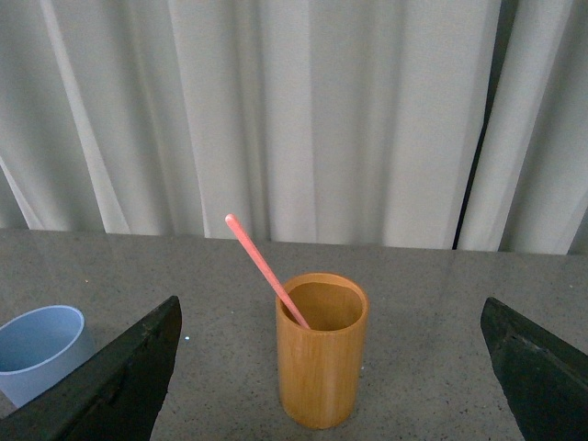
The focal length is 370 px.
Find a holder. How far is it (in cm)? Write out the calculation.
Pixel: (322, 377)
Edge pixels: (277, 351), (363, 351)
Size in pixels = 363 - 277 = 86 px
Real size ≈ 7.6 cm
Distance from the camera = focal length × real size / size in pixels = 370 × 7.6 / 86 = 32.7 cm
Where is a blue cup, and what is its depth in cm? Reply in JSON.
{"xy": [37, 350], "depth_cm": 36.3}
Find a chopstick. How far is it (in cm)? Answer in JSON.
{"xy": [267, 270], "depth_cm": 31.0}
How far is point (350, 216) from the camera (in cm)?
63.7
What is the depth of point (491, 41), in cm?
46.6
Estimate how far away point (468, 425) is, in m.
0.353
